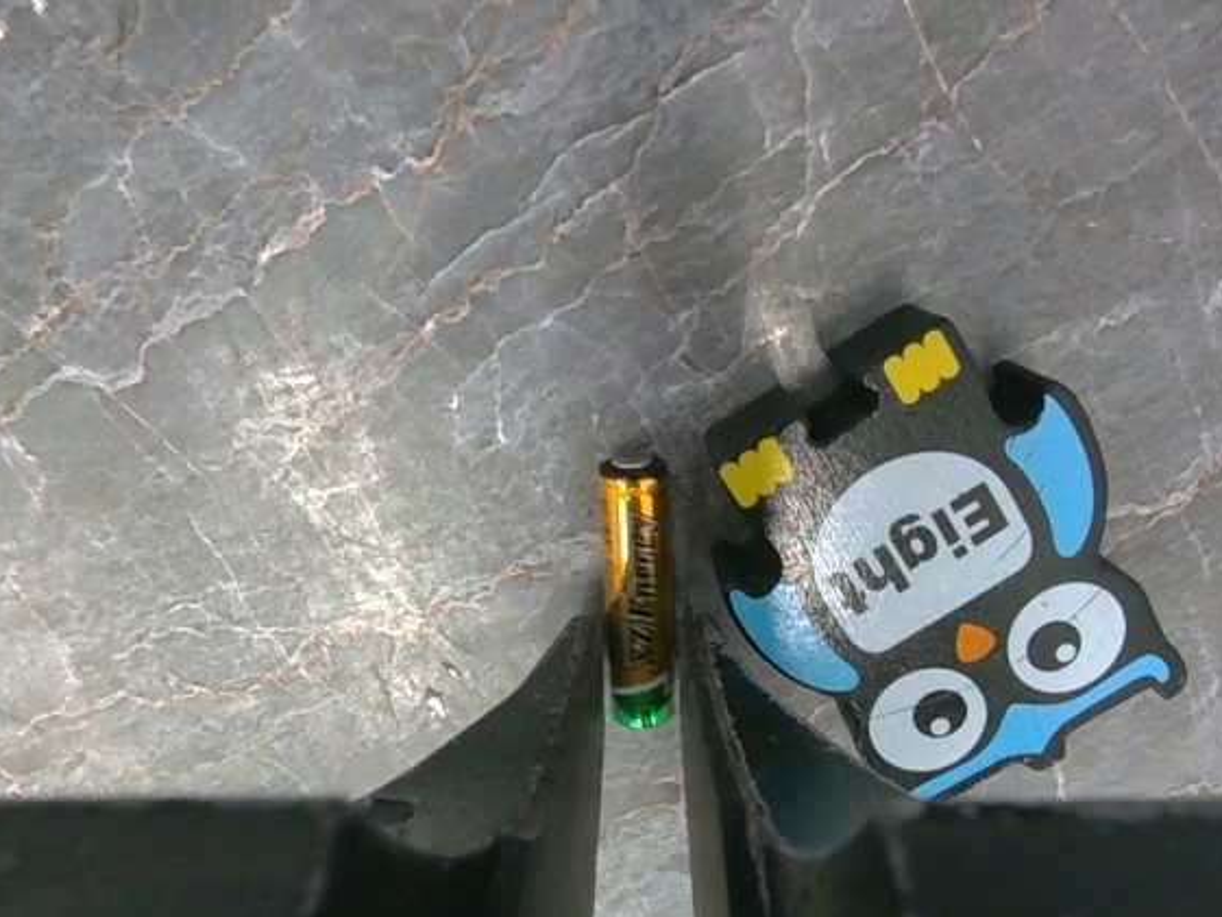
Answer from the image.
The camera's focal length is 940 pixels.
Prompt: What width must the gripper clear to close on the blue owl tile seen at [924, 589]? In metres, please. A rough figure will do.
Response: 0.05

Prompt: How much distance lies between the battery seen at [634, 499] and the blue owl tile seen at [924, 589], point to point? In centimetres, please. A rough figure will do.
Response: 4

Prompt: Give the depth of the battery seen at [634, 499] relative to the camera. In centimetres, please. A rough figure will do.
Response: 14

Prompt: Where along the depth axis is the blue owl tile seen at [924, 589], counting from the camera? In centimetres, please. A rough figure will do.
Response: 13

